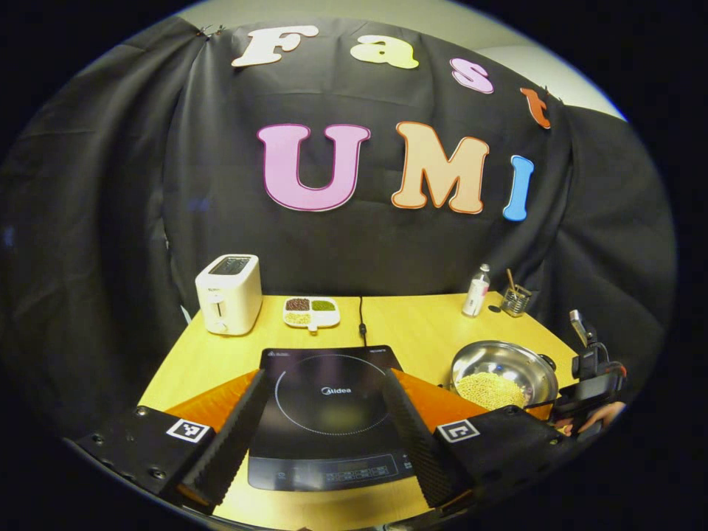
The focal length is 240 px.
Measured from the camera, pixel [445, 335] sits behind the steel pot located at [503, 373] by 174 mm.
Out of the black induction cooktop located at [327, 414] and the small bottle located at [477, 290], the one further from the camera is the small bottle.
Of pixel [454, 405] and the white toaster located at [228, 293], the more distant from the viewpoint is the white toaster located at [228, 293].
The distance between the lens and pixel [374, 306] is 718 mm.
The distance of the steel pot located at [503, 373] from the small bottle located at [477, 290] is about 307 mm.
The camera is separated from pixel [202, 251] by 649 mm.
